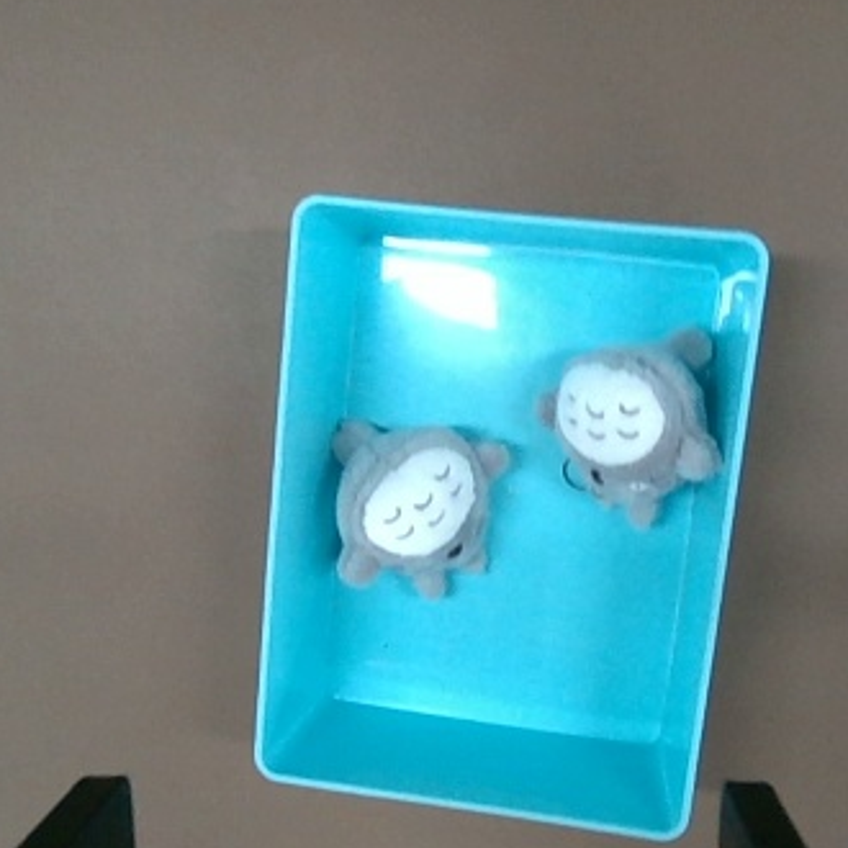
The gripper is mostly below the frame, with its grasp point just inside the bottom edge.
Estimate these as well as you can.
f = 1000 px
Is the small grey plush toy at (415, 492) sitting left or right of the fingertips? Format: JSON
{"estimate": "left"}

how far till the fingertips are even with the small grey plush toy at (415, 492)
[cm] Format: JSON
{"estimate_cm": 39.8}

